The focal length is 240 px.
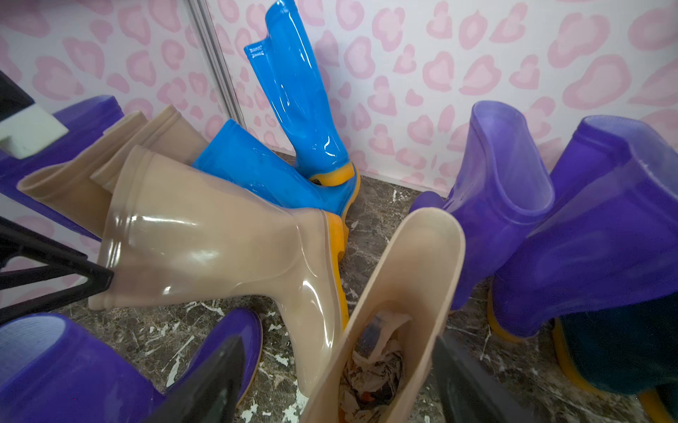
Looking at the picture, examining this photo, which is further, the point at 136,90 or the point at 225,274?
the point at 136,90

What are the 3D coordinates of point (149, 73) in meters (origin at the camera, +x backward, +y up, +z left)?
(-0.527, 0.290, 0.417)

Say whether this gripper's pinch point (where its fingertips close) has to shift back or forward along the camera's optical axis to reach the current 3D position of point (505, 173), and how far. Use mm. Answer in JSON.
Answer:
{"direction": "forward", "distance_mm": 102}

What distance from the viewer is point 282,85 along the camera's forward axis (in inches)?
16.67

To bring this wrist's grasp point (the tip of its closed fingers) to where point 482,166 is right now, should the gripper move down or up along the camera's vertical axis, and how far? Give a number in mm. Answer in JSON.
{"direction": "up", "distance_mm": 91}

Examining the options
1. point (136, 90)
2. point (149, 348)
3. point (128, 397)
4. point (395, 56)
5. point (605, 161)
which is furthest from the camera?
point (136, 90)

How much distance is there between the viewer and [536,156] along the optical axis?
20.6cm

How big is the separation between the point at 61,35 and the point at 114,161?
14.03 inches

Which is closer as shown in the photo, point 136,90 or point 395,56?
point 395,56

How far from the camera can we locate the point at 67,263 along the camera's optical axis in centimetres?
16.6

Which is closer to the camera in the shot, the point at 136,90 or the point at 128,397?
the point at 128,397

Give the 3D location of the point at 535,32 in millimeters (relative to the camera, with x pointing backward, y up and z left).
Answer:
(-359, 255, -302)

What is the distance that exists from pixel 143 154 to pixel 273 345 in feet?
0.982

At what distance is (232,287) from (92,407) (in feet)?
0.448

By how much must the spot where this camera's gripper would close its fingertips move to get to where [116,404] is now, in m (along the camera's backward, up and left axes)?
(-0.082, -0.084, 0.165)

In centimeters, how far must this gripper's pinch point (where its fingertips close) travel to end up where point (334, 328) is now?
22.4

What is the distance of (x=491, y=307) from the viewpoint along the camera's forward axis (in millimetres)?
374

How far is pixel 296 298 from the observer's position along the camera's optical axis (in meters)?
0.313

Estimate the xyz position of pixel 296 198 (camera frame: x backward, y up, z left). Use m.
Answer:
(-0.396, 0.022, 0.067)

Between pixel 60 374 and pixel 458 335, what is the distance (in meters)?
0.431

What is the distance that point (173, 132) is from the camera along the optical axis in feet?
1.044

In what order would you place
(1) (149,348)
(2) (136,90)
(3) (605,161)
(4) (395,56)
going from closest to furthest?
(3) (605,161), (1) (149,348), (4) (395,56), (2) (136,90)

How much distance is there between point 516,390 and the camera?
1.055 feet

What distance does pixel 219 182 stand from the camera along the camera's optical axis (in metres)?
0.296

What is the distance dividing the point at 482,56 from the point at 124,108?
27.96 inches

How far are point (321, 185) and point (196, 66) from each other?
0.471 m

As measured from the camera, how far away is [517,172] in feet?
0.646
